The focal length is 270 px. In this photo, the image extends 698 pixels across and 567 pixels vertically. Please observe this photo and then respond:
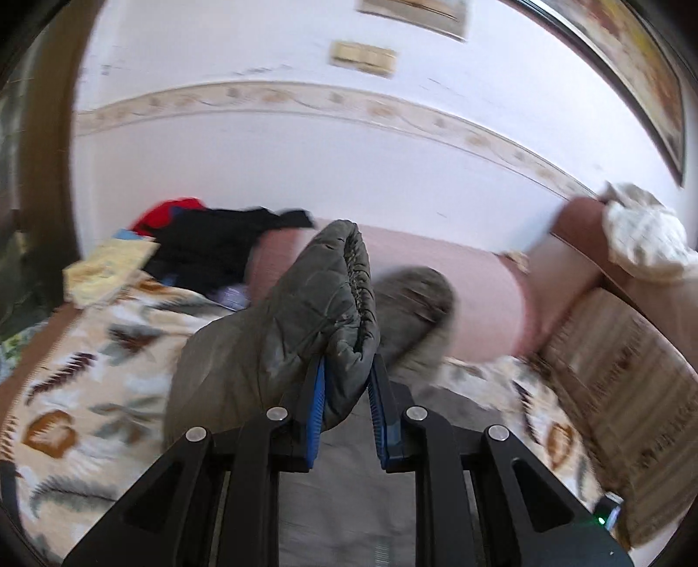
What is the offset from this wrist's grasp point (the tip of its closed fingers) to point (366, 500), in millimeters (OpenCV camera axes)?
(26, 247, 152)

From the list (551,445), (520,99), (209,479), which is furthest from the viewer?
(520,99)

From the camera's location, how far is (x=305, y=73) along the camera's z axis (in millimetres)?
539

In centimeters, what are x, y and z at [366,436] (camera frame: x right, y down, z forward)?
(3.1, 23.1, 38.7)

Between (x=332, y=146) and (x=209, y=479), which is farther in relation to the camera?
(x=332, y=146)

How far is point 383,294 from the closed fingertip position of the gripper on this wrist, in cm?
36.6

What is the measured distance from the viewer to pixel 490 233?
793 mm

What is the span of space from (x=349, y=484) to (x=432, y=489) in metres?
0.342

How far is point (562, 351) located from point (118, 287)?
1.216m

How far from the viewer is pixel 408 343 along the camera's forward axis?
531 millimetres

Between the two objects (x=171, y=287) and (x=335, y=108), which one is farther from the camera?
(x=335, y=108)

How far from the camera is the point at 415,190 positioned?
72.4 cm

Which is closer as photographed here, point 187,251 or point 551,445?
point 551,445

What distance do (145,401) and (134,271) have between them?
35.5 centimetres

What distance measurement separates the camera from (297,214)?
2.292 ft

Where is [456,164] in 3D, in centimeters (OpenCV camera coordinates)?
(32.1, -37.7, 68.0)

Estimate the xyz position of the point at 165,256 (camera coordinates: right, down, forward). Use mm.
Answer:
(-476, -95, 583)

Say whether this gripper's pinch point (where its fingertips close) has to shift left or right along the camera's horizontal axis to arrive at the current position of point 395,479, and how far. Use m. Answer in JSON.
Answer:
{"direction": "right", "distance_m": 0.071}

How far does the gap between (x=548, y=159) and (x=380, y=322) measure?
2.702 ft

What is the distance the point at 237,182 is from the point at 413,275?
56.4cm

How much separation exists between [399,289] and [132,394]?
1.802 feet

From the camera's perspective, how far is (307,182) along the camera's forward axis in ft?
2.310

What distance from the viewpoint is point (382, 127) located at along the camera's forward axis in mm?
629

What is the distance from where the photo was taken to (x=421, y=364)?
477 mm

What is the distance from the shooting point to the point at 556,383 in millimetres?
544

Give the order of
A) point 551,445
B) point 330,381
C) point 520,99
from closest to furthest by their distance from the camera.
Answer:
point 330,381
point 551,445
point 520,99

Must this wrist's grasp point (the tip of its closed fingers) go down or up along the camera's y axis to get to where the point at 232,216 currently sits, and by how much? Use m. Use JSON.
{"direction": "up", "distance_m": 0.242}
